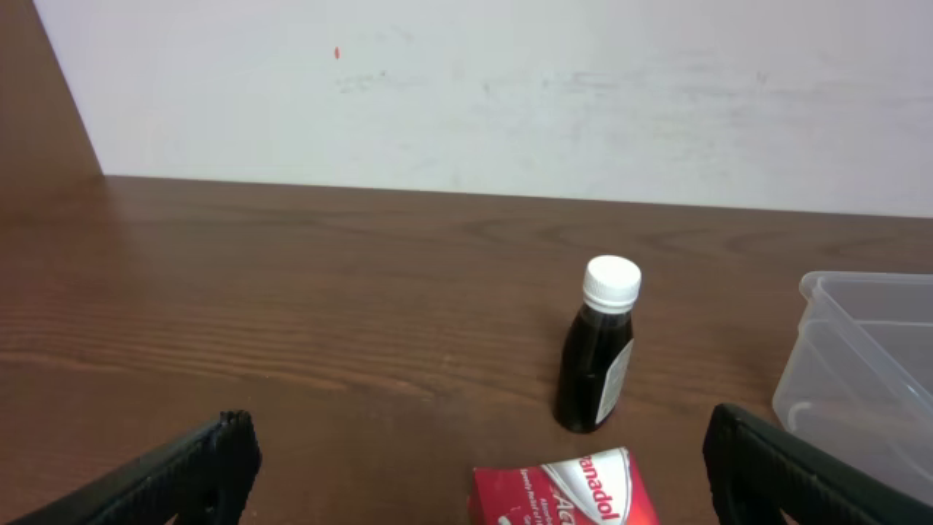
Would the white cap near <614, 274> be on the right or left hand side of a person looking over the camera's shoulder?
Right.

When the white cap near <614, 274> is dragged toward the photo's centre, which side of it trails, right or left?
Right.

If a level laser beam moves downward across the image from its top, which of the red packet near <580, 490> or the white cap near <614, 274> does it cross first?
The white cap.

